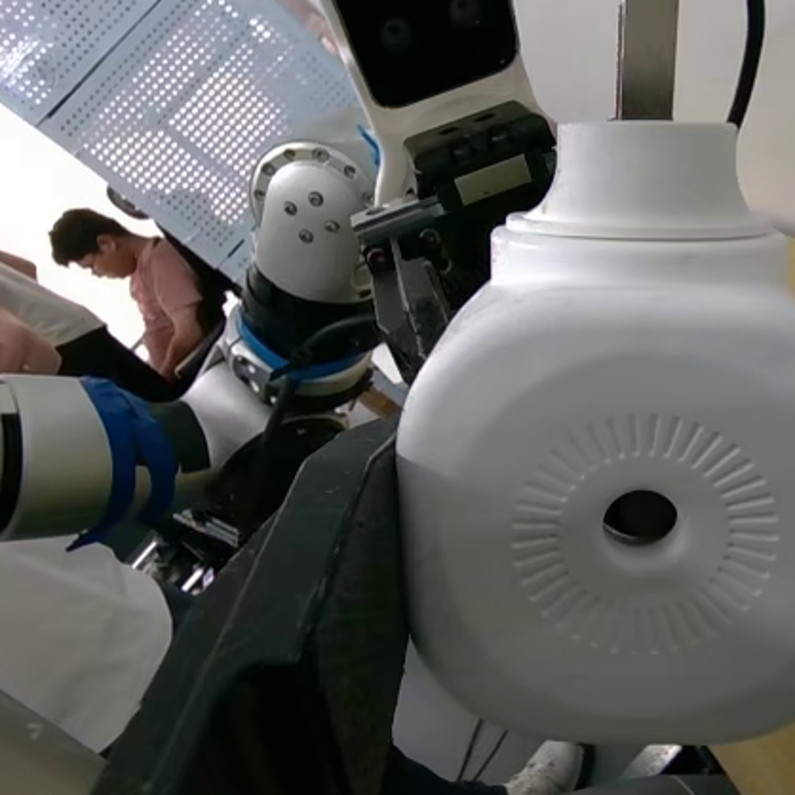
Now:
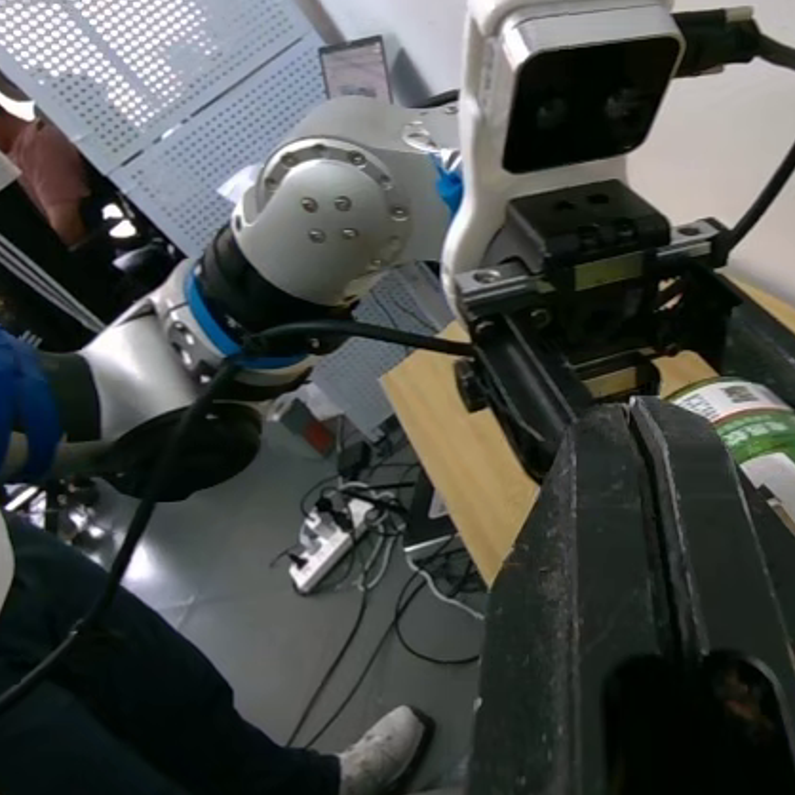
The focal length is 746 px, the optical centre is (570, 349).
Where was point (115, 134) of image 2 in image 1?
[218, 230]
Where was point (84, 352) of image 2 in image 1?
[185, 399]
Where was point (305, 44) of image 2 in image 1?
hidden
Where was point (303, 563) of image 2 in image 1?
hidden
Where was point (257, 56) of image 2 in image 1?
hidden
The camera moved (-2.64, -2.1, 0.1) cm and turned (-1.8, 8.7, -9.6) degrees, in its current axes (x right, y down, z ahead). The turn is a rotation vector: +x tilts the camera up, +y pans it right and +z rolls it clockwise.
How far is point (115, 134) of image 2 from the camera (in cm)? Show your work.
Same point in image 1: (218, 230)
Lens distortion: too large to triangulate
Estimated depth ≈ 125.9 cm
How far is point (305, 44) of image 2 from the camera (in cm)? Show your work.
Same point in image 1: hidden, so can't triangulate
Estimated depth ≈ 132.4 cm
